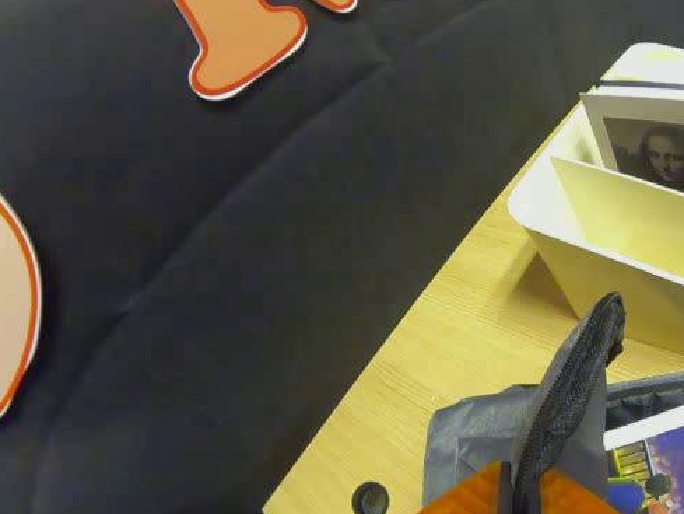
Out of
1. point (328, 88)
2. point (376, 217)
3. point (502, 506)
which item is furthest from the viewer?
point (376, 217)

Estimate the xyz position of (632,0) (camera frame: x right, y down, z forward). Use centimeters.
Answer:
(49.1, -59.6, 60.0)

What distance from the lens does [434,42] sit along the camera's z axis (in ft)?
1.544

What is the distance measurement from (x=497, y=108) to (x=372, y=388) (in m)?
0.478

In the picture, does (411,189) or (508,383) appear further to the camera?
(411,189)

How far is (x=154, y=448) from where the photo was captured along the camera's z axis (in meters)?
0.430

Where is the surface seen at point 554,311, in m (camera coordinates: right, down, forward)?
(0.250, 0.074, 0.482)

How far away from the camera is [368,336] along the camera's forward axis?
59.6 centimetres

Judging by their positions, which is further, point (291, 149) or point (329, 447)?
point (329, 447)

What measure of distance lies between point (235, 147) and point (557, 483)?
384 millimetres

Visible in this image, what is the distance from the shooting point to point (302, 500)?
532 millimetres

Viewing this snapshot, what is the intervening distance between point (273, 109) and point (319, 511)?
1.742ft

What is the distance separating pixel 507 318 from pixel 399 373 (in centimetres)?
16.6

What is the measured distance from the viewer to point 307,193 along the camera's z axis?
1.518 ft

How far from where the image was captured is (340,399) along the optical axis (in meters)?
0.601

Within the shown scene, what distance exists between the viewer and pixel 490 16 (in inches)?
19.54

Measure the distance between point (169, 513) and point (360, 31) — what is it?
65.3 cm

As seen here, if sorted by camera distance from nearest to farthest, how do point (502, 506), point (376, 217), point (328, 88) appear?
point (502, 506)
point (328, 88)
point (376, 217)

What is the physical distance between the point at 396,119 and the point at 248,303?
0.913ft

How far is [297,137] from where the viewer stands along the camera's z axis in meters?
0.430

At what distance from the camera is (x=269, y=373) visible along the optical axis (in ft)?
1.674

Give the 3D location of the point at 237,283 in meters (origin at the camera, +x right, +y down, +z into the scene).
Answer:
(-0.109, 0.028, 0.451)
